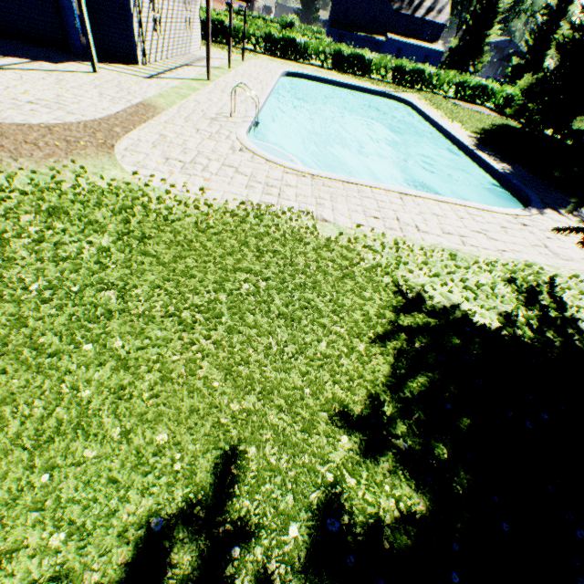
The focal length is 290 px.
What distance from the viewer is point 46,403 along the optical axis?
261cm

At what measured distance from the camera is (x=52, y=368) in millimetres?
2818

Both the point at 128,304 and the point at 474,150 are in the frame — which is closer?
the point at 128,304

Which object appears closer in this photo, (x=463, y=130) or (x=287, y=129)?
(x=463, y=130)

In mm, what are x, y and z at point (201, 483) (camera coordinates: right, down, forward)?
(-735, 1547, 2363)

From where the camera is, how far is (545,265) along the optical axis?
637 cm

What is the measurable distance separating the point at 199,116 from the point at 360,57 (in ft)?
84.9

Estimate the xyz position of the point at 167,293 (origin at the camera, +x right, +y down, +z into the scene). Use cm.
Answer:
(-162, 2, 379)

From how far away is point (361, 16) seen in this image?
51906mm

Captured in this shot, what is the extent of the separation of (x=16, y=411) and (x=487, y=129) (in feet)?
80.3

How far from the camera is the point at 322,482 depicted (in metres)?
2.52

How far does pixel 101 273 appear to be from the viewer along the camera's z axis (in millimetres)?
3811

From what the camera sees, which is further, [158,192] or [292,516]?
[158,192]

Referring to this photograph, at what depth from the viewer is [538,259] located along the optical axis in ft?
21.4

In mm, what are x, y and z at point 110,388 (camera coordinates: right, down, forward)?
(-1731, 920, 2791)

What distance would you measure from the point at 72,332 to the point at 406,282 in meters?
4.70

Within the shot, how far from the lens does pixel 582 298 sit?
5.65 metres

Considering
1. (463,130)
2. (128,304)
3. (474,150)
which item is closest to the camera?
(128,304)

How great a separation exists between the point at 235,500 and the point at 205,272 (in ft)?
9.14

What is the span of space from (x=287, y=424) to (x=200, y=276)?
2.36 m

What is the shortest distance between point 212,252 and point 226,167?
3.49 metres

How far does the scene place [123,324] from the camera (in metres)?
3.28

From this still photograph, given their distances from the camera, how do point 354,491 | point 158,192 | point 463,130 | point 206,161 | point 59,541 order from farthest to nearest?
point 463,130
point 206,161
point 158,192
point 354,491
point 59,541
